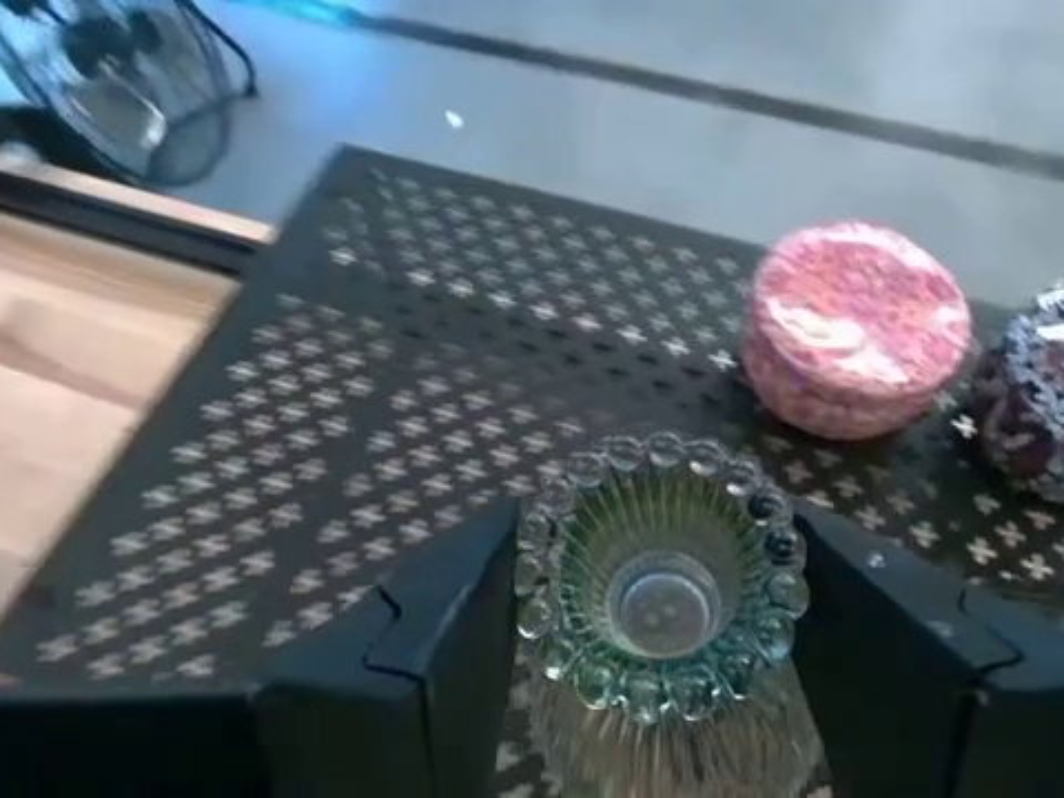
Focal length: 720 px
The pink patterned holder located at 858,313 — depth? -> About 204 millimetres from the camera.
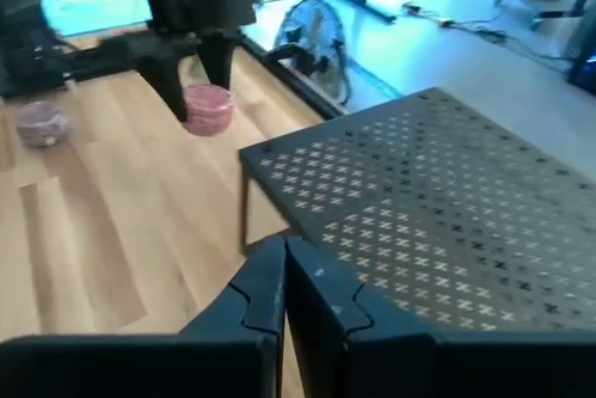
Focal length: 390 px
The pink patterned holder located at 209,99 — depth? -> About 408 millimetres from the camera.
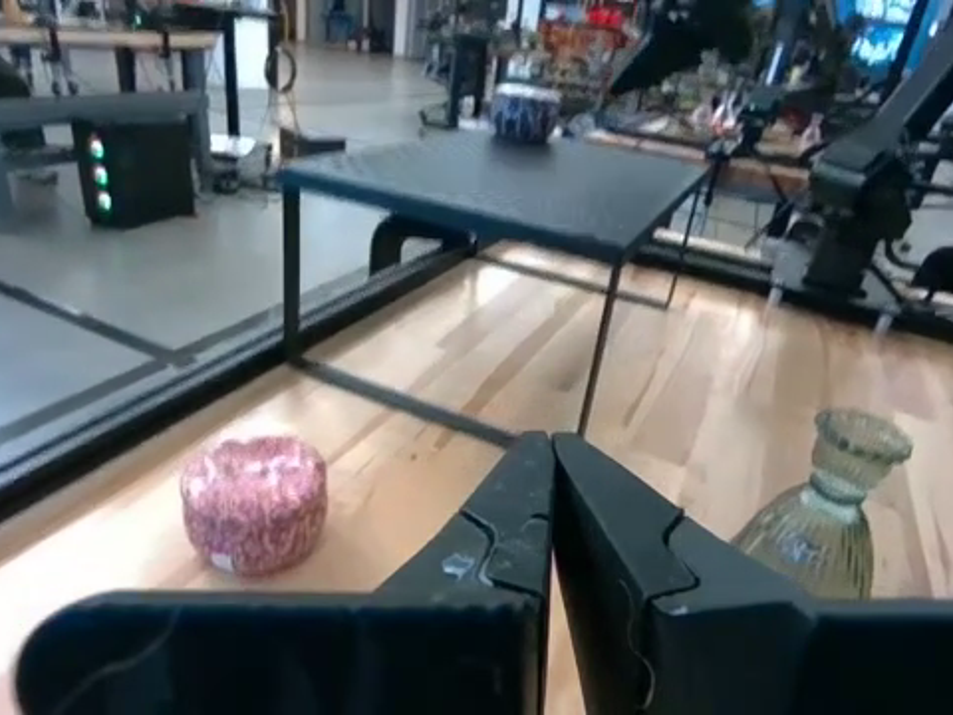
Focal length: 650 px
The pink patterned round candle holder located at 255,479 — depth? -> About 284 millimetres from the camera.
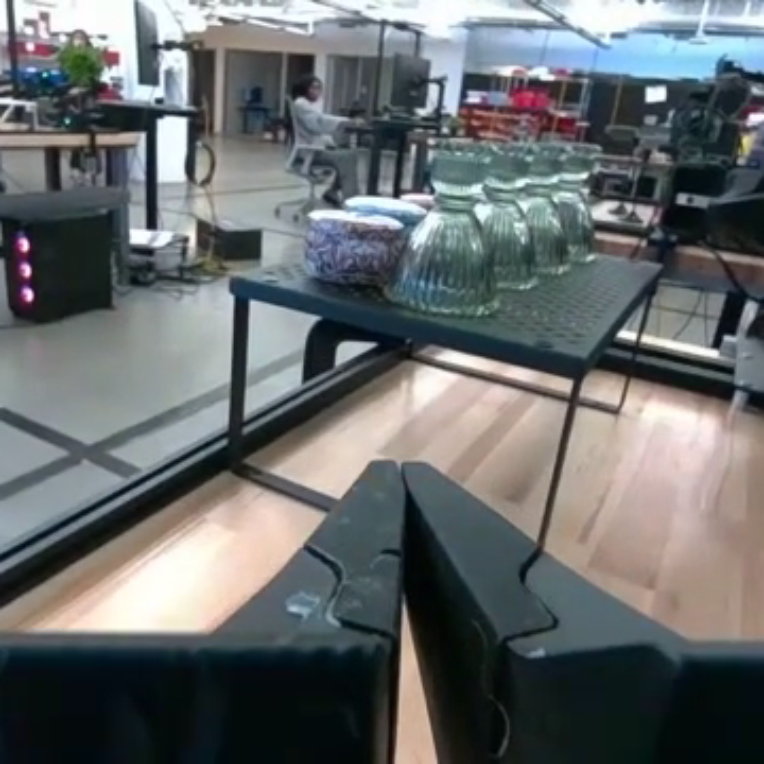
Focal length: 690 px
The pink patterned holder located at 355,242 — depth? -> About 422 millimetres from the camera.
